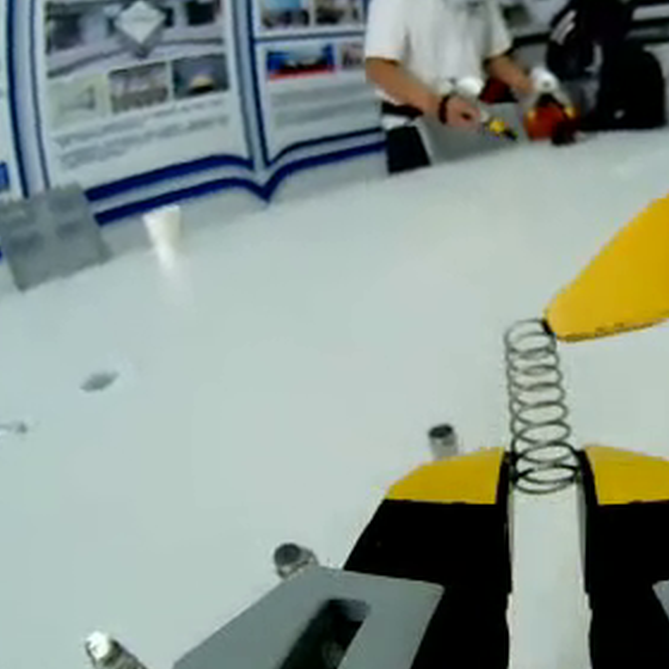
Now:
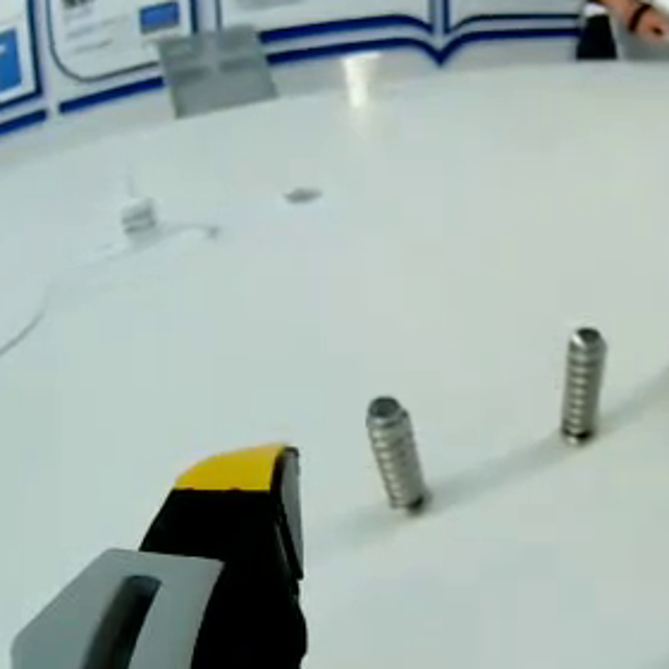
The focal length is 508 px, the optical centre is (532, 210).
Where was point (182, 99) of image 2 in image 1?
[21, 269]
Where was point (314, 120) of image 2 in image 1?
[120, 289]
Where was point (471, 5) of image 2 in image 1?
[287, 134]
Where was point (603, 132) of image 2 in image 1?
[401, 254]
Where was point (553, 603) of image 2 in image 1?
out of view
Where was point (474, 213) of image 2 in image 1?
[255, 381]
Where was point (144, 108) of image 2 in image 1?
out of view
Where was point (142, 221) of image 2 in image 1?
out of view
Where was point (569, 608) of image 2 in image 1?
out of view
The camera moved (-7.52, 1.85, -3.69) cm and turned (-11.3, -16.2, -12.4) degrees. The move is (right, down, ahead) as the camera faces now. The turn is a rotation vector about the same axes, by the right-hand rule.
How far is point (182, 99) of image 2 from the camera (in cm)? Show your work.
Match in image 1: (21, 269)
Lens distortion: too large to triangulate
Depth by eye ≈ 140.2 cm
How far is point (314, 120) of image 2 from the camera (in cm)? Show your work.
Match in image 1: (120, 289)
Lens distortion: too large to triangulate
Depth by eye ≈ 74.8 cm
